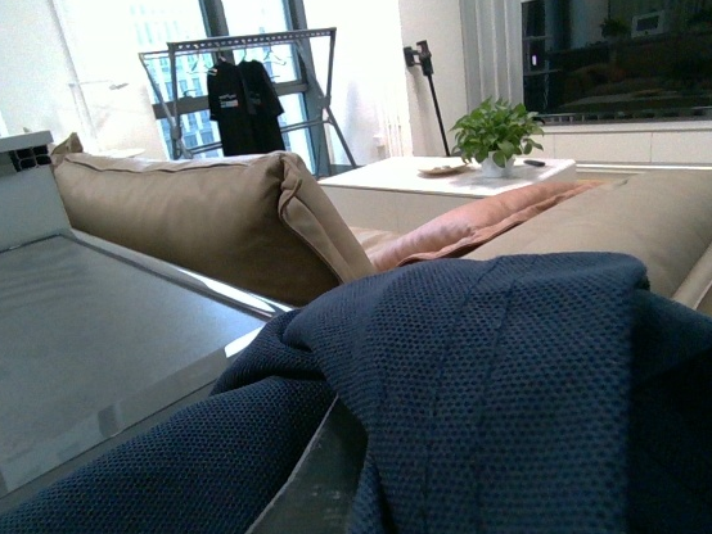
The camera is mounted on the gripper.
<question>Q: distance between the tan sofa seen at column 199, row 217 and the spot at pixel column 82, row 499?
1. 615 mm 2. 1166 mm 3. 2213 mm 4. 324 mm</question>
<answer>1. 615 mm</answer>
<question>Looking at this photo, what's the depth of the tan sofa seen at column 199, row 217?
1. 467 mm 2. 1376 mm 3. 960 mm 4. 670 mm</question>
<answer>4. 670 mm</answer>
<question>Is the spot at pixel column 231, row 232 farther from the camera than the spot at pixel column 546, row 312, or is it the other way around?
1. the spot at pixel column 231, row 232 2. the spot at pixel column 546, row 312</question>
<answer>1. the spot at pixel column 231, row 232</answer>
